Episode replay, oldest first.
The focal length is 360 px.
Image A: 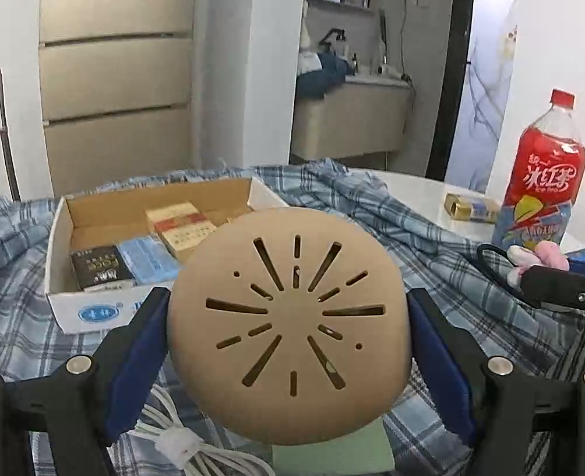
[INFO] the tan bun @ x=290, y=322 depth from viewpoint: 103 mm
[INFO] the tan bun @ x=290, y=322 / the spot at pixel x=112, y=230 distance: 338 mm
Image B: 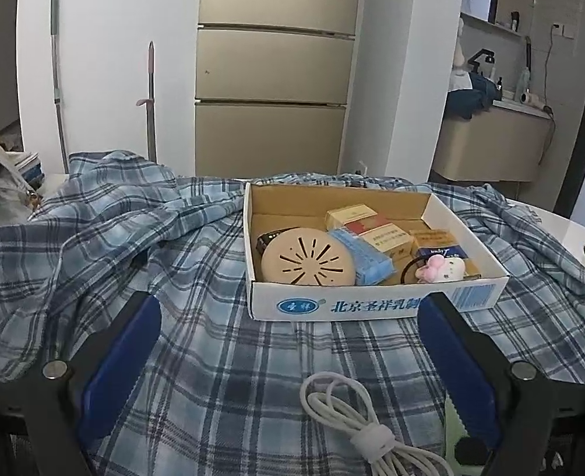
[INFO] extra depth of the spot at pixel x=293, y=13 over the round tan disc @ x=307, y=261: 665 mm
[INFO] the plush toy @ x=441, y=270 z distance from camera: 305 mm
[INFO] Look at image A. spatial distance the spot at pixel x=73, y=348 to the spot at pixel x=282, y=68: 1381 mm
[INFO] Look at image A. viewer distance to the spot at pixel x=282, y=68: 1359 mm
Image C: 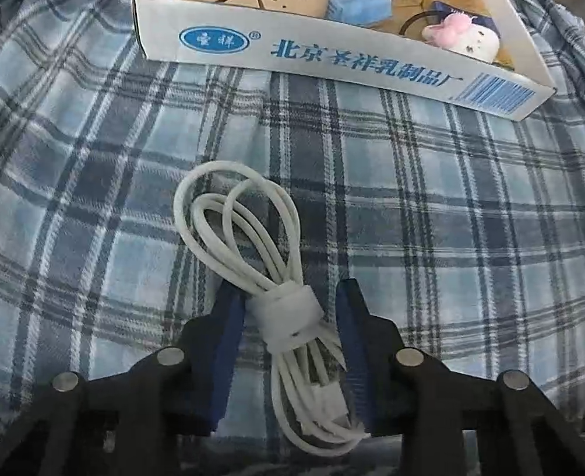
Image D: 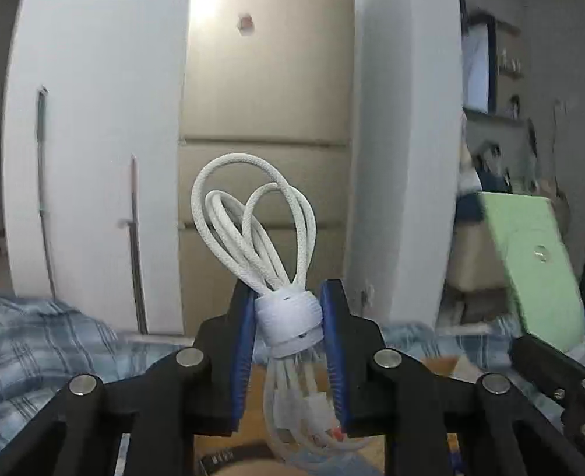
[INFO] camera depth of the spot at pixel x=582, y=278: 1518 mm
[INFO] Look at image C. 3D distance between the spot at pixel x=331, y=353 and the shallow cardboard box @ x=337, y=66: 129 mm
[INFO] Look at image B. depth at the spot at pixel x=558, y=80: 1551 mm
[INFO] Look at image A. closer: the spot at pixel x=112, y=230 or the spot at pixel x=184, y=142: The spot at pixel x=112, y=230
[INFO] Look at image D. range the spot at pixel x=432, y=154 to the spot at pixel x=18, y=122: 1772 mm
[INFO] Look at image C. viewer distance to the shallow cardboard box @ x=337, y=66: 158 mm
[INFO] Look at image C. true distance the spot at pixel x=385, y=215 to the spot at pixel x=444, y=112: 83 mm
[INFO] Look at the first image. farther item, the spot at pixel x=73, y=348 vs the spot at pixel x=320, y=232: The spot at pixel x=73, y=348
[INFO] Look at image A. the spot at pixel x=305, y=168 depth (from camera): 504 mm
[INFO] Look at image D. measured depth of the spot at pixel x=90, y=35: 1198 mm
